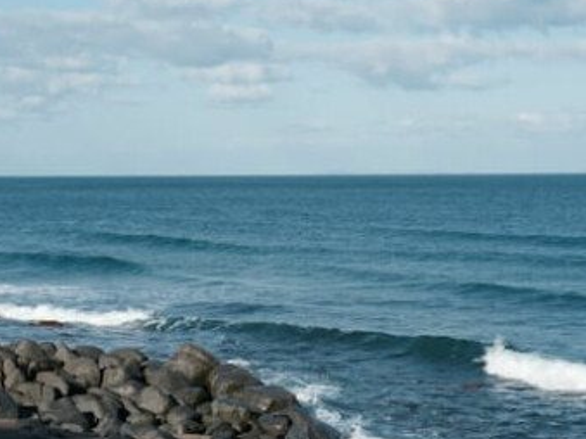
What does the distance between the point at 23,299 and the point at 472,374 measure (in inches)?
785

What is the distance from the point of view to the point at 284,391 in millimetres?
22416

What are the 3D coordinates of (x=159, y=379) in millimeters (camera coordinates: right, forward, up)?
(-2948, 23648, -3542)

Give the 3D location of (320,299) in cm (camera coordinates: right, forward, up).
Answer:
(102, 4025, -300)

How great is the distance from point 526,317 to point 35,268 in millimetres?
25689

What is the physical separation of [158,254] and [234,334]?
24505mm

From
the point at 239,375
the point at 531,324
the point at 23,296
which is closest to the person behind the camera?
the point at 239,375

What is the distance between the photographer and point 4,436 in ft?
61.9

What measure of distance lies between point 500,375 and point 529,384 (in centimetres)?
112

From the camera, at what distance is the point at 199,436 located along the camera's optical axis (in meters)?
21.0

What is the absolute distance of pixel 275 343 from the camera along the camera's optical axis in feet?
104

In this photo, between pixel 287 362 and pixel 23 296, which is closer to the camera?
pixel 287 362

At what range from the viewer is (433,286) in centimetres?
4385

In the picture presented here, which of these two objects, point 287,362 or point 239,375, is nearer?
point 239,375

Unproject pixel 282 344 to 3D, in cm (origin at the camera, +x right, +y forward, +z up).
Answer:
(-32, 3149, -366)

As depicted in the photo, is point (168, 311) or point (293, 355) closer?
point (293, 355)

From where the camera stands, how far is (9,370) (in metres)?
23.3

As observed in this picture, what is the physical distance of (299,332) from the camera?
108ft

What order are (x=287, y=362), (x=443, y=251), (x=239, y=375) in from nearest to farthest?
(x=239, y=375) → (x=287, y=362) → (x=443, y=251)

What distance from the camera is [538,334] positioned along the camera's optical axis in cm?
3359

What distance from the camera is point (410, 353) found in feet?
98.6

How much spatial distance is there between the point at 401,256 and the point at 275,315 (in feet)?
65.5

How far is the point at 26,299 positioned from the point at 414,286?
50.7ft
